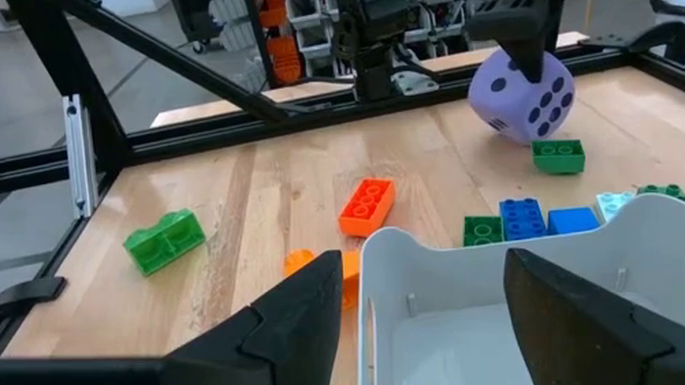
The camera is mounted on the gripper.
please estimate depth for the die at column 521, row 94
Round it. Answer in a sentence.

The camera is separated from the die at column 521, row 94 by 41cm.

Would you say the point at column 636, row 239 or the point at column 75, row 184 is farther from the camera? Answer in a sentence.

For the point at column 636, row 239 versus the point at column 75, row 184, the deeper object is the point at column 75, row 184.

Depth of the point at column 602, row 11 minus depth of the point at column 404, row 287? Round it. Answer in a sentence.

Relative to the camera, the point at column 602, row 11 is deeper than the point at column 404, row 287 by 283cm.

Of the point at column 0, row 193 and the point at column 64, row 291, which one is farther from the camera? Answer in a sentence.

Checking the point at column 64, row 291 against the point at column 0, row 193, the farther from the camera turns out to be the point at column 0, row 193.

